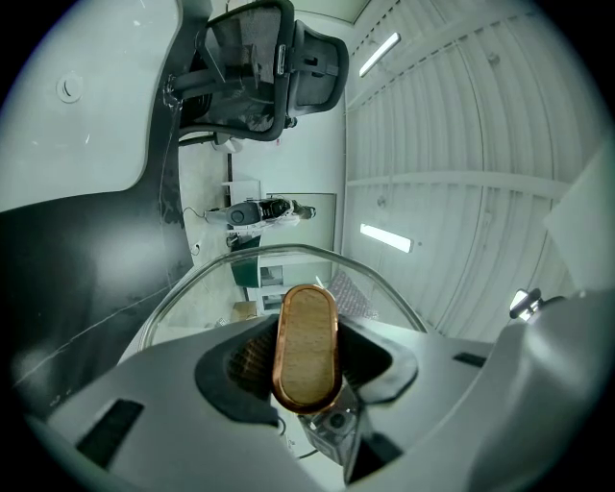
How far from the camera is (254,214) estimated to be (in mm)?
1707

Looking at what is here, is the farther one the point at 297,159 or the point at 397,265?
the point at 297,159

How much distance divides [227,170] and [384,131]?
316.7cm

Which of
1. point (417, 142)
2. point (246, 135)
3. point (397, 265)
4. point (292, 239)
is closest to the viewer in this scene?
point (246, 135)

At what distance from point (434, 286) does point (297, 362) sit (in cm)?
230.8

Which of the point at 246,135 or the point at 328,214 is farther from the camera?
the point at 328,214

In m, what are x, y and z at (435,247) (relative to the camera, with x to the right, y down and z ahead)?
(1.672, 0.042, 1.530)

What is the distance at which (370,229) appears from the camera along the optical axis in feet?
7.766

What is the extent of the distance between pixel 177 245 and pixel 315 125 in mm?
3766

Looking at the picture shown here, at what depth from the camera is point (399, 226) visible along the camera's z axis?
7.019 ft

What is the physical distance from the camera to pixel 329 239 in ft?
13.043

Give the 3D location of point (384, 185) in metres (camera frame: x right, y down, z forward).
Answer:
(1.411, -1.066, 2.361)

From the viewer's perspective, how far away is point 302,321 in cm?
9.3

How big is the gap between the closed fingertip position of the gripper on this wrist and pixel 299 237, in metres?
3.645

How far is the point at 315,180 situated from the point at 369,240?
187.9 centimetres

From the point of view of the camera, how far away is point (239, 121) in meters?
0.387

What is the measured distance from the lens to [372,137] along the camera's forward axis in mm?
2426

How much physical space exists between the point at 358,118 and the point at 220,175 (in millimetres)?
3298

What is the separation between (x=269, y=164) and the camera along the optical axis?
2.881 metres

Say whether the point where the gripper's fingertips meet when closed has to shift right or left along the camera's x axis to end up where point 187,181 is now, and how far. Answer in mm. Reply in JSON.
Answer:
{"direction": "left", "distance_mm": 1342}

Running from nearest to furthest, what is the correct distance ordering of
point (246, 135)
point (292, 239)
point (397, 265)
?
point (246, 135) < point (397, 265) < point (292, 239)

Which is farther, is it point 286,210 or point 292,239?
point 292,239

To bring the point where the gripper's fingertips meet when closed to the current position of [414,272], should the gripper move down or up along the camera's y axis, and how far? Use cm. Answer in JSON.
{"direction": "down", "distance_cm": 37.3}

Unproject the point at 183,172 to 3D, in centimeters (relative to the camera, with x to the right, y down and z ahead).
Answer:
(-132.1, -76.5, 116.7)

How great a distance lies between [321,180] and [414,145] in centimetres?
213.5

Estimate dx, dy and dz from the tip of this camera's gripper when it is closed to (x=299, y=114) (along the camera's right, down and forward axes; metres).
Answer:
(-0.037, -0.513, 0.303)

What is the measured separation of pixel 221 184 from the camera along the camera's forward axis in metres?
2.327
